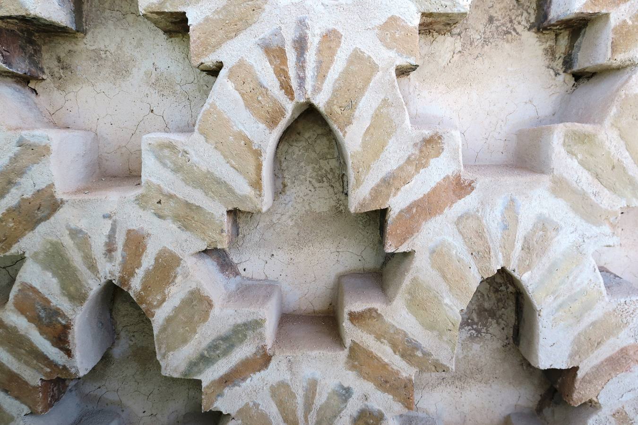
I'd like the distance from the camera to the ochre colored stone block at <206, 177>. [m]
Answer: 0.83 meters, roughly.
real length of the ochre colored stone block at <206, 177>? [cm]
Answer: 23 centimeters end to end.
